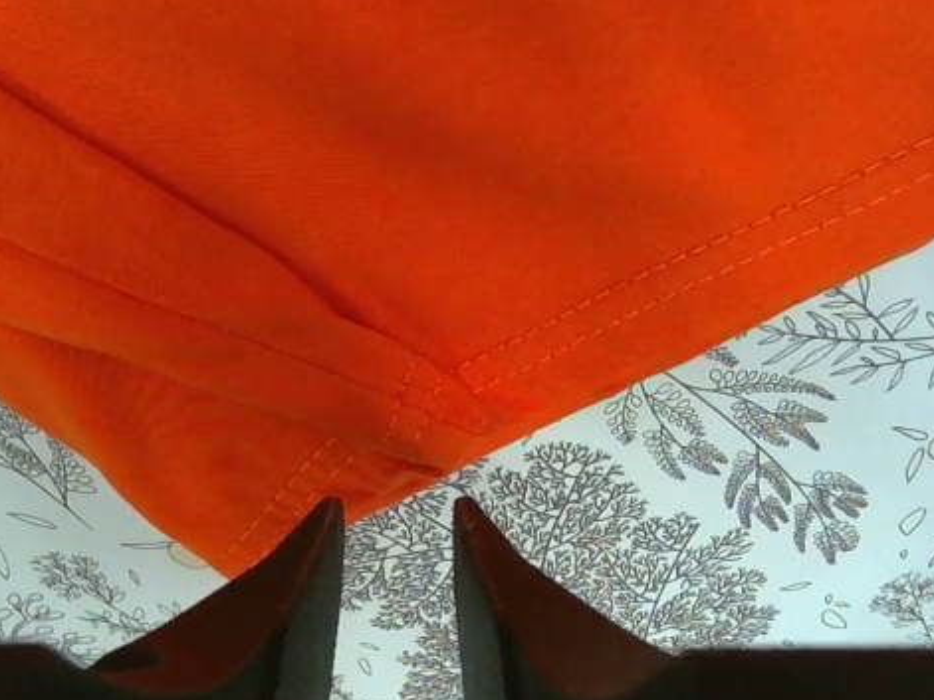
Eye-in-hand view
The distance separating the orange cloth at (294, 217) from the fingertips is 0.058 m.
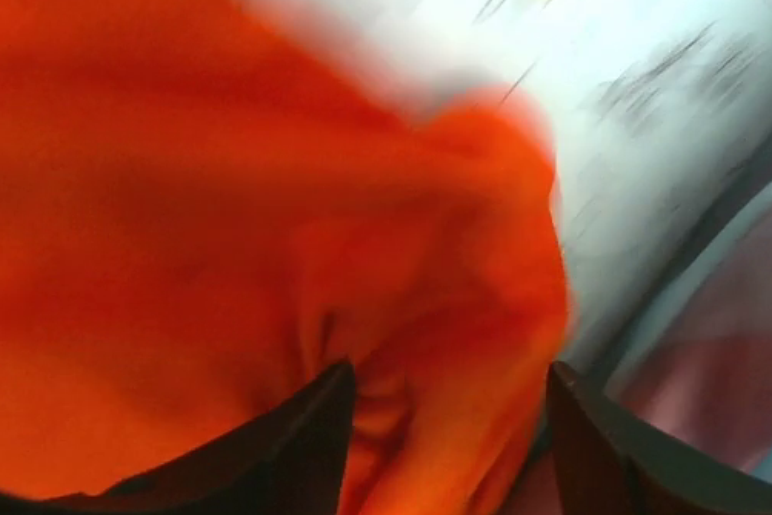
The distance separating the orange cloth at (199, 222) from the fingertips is 0.067 m.
